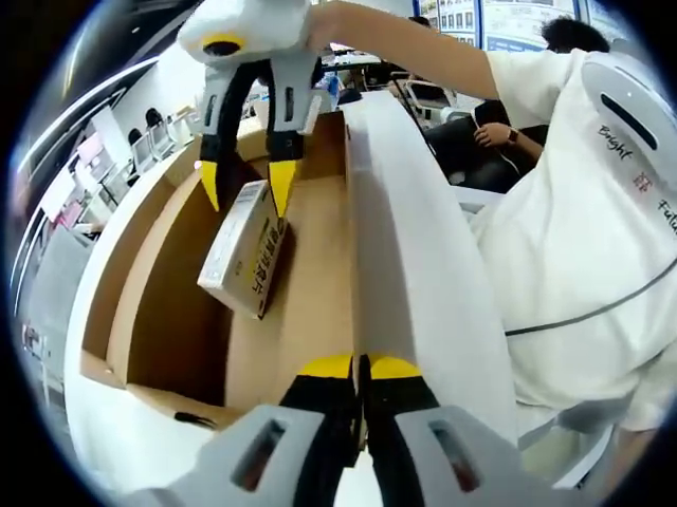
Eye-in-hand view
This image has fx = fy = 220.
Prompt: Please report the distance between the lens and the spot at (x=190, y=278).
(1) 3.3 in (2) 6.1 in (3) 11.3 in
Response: 2

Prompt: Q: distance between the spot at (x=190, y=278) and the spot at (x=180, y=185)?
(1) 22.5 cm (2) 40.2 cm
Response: 1

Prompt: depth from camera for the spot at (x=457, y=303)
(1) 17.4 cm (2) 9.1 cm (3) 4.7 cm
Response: 1

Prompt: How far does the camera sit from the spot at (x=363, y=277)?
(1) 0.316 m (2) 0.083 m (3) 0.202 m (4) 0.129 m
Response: 3

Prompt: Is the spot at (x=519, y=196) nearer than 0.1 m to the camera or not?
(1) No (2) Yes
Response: 1

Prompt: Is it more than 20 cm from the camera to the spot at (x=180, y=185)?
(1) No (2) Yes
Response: 2

